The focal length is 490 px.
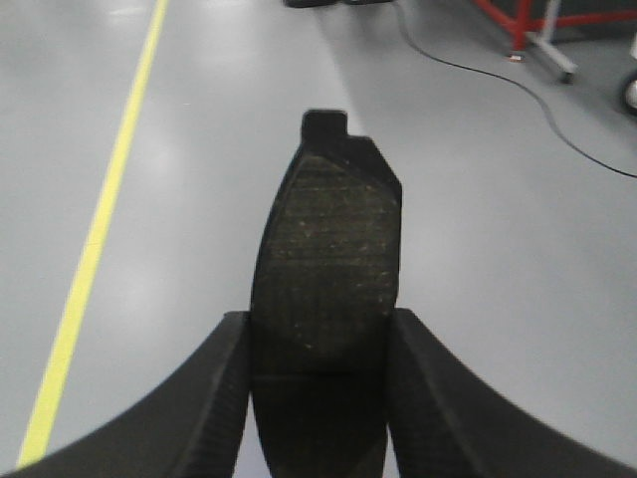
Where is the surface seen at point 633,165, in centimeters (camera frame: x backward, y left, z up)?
(-182.7, -116.8, 21.3)

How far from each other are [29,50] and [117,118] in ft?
3.846

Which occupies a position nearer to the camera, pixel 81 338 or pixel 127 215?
pixel 81 338

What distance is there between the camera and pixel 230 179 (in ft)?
6.136

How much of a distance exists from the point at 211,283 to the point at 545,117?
1.574 metres

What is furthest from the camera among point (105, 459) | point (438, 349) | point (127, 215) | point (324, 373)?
point (127, 215)

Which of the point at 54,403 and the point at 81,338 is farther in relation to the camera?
the point at 81,338

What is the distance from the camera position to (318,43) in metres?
2.826

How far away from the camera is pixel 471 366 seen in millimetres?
1237

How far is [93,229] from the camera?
1.696 m

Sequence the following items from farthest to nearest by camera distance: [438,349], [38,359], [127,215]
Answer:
1. [127,215]
2. [38,359]
3. [438,349]

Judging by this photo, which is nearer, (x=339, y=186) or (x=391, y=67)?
(x=339, y=186)

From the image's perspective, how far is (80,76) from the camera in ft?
8.614

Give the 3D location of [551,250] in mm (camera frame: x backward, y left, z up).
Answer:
(-1530, -727, -83)

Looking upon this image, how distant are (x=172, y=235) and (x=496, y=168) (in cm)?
120.0

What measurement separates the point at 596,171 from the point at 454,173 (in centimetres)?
50.9

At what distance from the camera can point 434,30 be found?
9.442 feet

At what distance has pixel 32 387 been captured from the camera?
4.082ft

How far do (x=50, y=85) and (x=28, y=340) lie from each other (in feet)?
5.554

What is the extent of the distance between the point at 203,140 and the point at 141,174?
0.307 metres

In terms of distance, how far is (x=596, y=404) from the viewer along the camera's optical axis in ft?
3.787

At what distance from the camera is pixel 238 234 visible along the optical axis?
64.50 inches

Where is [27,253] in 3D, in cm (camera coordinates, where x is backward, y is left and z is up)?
(-161.5, 94.0, -9.7)
